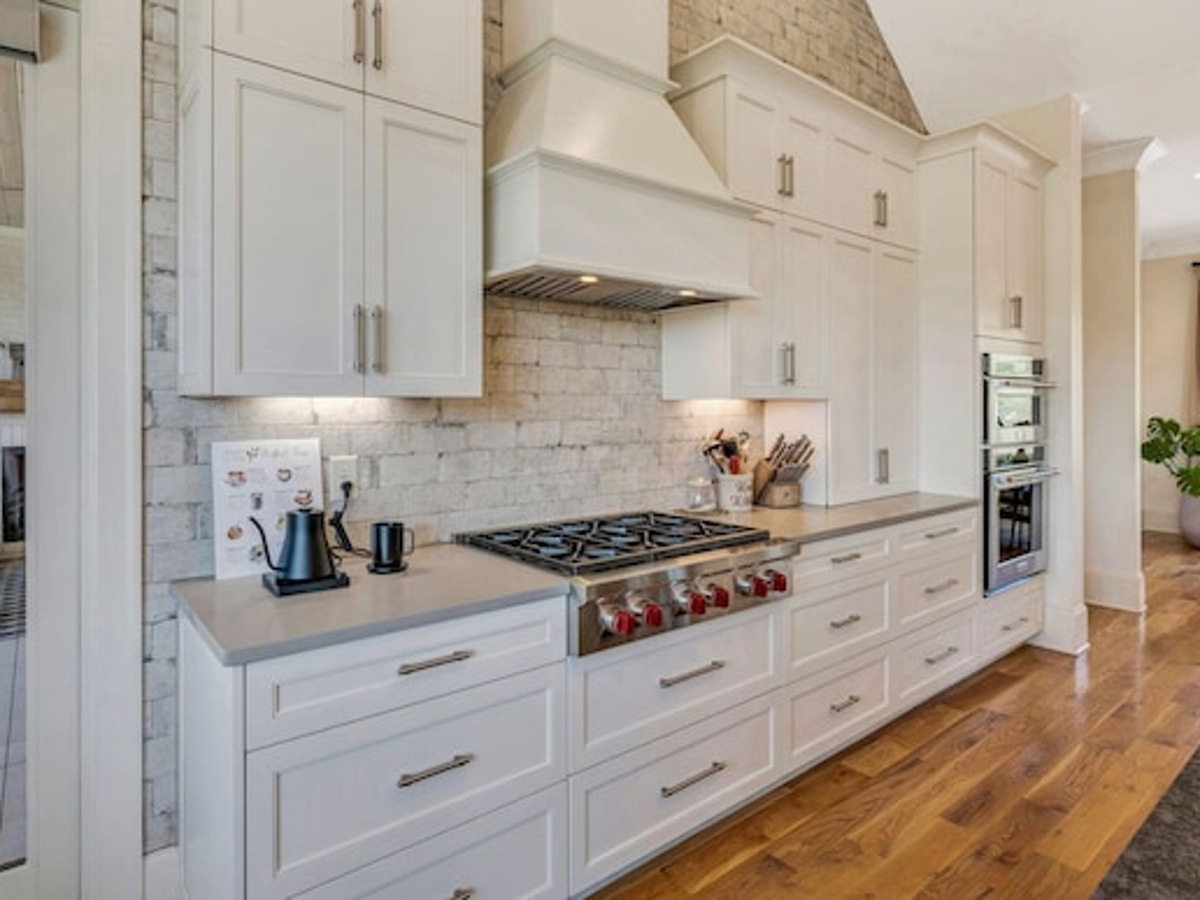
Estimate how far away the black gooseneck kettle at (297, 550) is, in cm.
182.8
